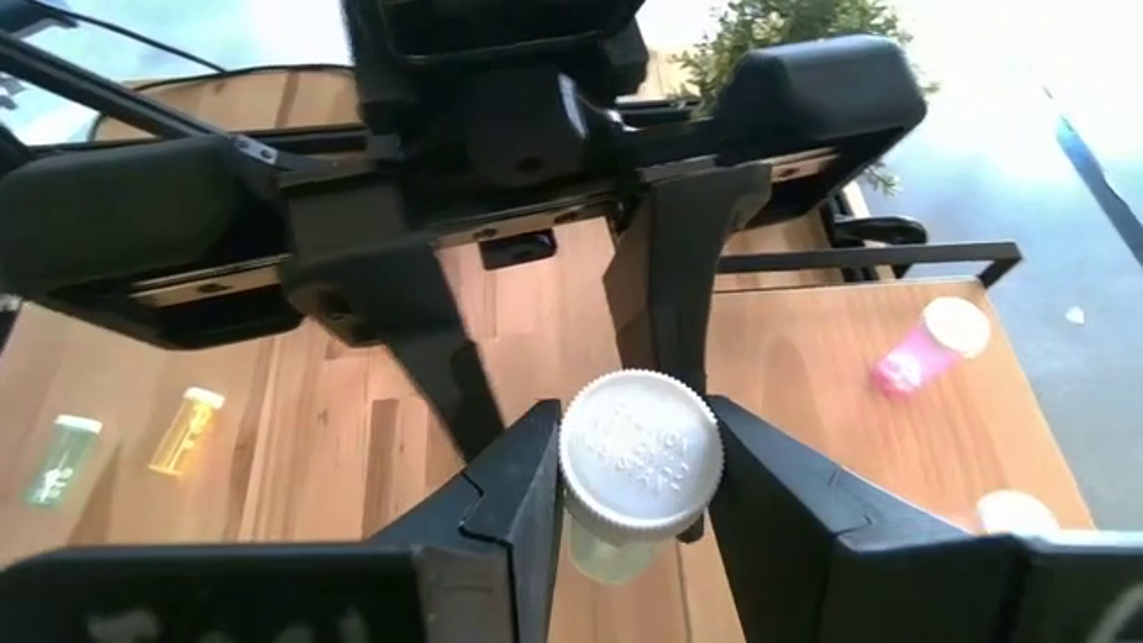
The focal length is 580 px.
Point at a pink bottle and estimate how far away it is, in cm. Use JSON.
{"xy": [951, 336], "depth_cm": 25.0}
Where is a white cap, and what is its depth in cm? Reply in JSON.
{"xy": [640, 443], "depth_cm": 9.0}
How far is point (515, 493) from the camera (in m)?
0.068
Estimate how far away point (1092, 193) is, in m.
1.650
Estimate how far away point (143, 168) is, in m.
0.108
